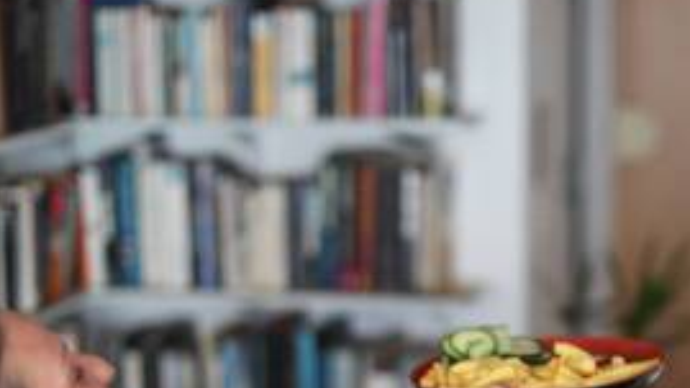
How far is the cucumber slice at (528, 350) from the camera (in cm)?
184.0
